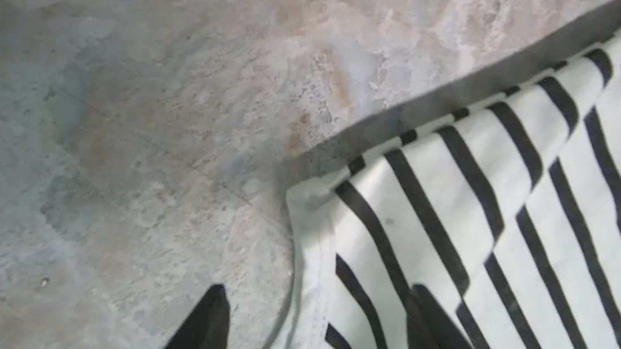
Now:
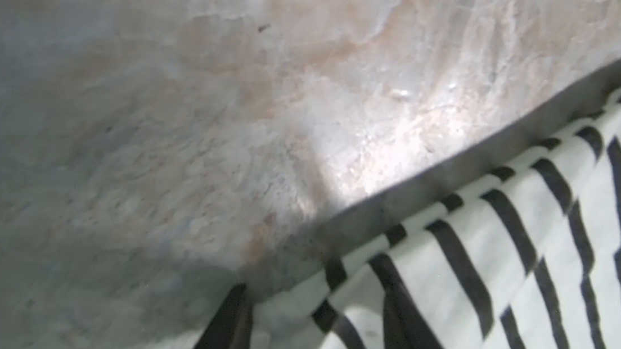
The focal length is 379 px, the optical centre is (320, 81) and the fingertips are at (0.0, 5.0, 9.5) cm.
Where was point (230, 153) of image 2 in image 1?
[273, 61]
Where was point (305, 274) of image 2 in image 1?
[334, 168]
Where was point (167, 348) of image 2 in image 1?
[230, 217]
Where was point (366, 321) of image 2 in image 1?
[385, 209]
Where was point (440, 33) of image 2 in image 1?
out of view
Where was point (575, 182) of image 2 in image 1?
[580, 97]
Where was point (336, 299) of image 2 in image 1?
[356, 181]
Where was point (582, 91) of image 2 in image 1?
[595, 22]
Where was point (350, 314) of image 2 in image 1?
[371, 202]
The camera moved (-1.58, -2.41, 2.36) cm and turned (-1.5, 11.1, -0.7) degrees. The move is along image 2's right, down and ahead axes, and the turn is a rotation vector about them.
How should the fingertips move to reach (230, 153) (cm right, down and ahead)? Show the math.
In image 1: (273, 61)
Lens distortion: small
With the camera's turn undone = (273, 61) rotated by (1.5, -11.1, 0.7) degrees = (196, 49)
Shift in y = 49 - 153 = -104 px
Pixels from centre = 49 - 81 = -32 px
Depth = (focal length * move down - pixels from centre * move ahead) / shift = (379 * (-2.41) - (-32) * 2.36) / (-104) = (-913.39 - (-75.52)) / (-104) = -837.87 / (-104) = 8.1 cm
Right of the camera = (x - centre x) * depth / focal length = (230 - 320) * 8.1 / 379 = -1.9 cm
Down from the camera = (y - centre y) * depth / focal length = (153 - 81) * 8.1 / 379 = 1.5 cm
From the fingertips = (right, down, depth) - fingertips = (-1.9, 1.5, 8.1) - (0.0, 5.0, 9.5) = (-1.9, -3.5, -1.4) cm
Is that point where the fingertips would close? no
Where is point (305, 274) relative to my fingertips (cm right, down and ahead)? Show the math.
In image 1: (334, 168)
Lens distortion: small
With the camera's turn undone = (334, 168) rotated by (1.5, -11.1, 0.7) degrees = (259, 158)
Shift in y = 158 - 274 = -116 px
Pixels from centre = 158 - 81 = 77 px
Depth = (focal length * move down - pixels from centre * move ahead) / shift = (379 * (-2.41) - 77 * 2.36) / (-116) = (-913.39 - 181.72) / (-116) = -1095.11 / (-116) = 9.4 cm
Right of the camera ≈ -0.4 cm
Down from the camera ≈ 4.5 cm
From the fingertips = (right, down, depth) - fingertips = (-0.4, 4.5, 9.4) - (0.0, 5.0, 9.5) = (-0.4, -0.5, -0.1) cm
Is that point where the fingertips would close? yes
